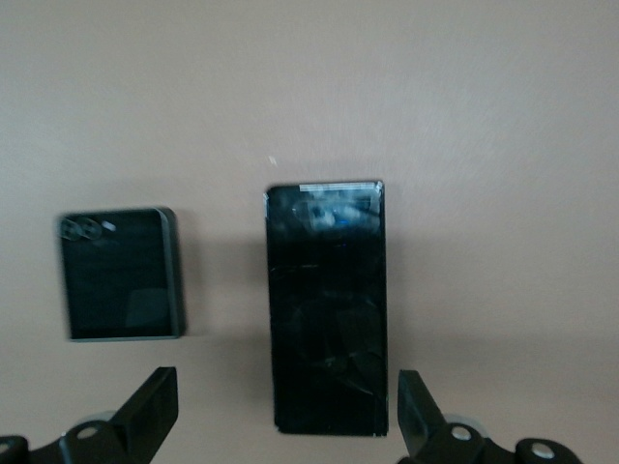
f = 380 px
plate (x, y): not in this picture
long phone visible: yes
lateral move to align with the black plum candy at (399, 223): not visible
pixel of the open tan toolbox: not in frame
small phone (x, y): (121, 275)
